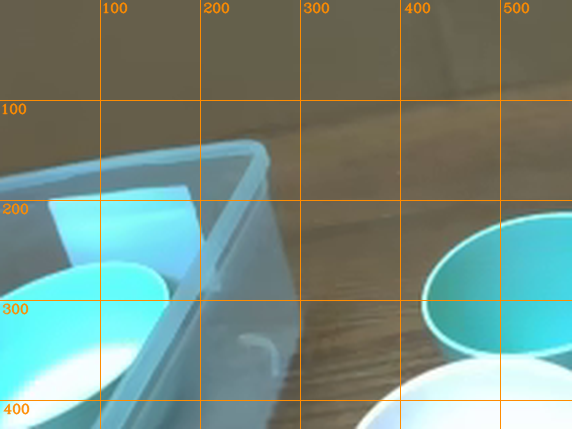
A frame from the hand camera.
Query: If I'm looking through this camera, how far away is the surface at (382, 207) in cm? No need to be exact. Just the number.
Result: 53
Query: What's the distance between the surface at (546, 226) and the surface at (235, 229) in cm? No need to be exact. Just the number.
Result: 12
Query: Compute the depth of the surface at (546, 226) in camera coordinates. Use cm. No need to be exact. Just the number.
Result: 31
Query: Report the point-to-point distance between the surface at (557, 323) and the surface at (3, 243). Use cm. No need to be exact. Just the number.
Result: 29
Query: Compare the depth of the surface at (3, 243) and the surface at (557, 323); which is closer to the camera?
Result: surface at (557, 323)
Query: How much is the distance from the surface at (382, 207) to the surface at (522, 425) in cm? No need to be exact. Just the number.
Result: 30
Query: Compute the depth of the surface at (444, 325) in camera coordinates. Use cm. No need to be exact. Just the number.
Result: 30
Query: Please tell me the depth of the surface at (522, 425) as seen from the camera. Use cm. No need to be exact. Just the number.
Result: 24
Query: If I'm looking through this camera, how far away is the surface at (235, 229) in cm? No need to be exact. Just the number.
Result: 36
